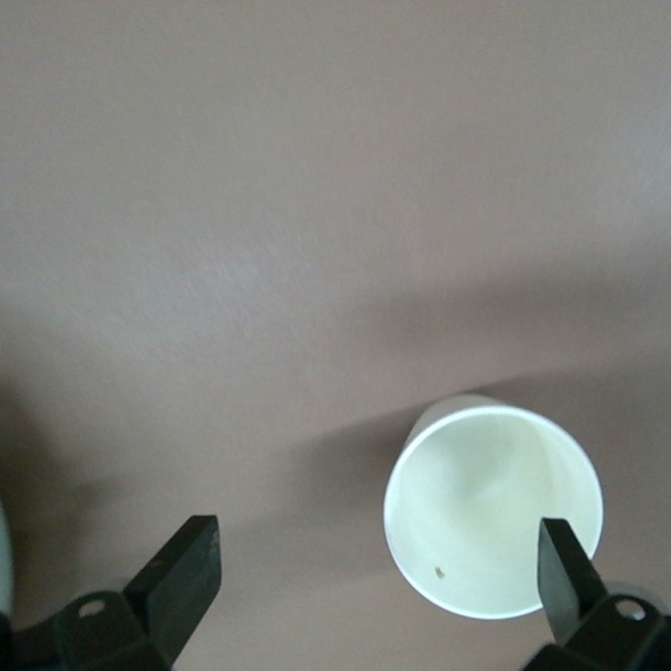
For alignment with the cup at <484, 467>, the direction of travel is right.
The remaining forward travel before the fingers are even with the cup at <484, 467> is 10 centimetres.
